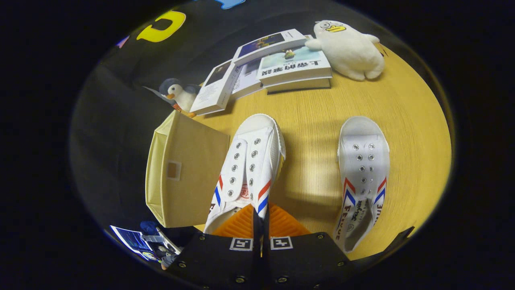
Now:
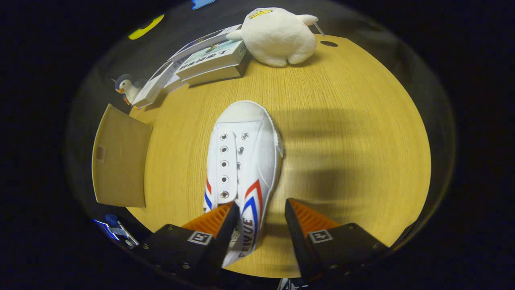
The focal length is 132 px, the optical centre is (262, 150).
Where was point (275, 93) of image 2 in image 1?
[367, 106]
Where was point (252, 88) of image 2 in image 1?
[346, 100]
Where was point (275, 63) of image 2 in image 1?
[356, 77]
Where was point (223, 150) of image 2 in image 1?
[360, 159]
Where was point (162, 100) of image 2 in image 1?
[232, 106]
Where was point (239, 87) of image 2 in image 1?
[333, 97]
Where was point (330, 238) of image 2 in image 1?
on the gripper
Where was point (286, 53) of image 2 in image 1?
[366, 70]
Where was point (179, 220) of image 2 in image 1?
hidden
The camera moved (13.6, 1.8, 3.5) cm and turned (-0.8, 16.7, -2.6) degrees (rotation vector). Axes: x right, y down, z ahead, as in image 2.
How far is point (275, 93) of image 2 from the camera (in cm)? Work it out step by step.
Same point in image 1: (367, 106)
Lens distortion: too large to triangulate
Estimated depth ≈ 21.4 cm
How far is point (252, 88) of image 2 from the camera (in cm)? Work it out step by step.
Same point in image 1: (346, 100)
Lens distortion: too large to triangulate
Estimated depth ≈ 23.2 cm
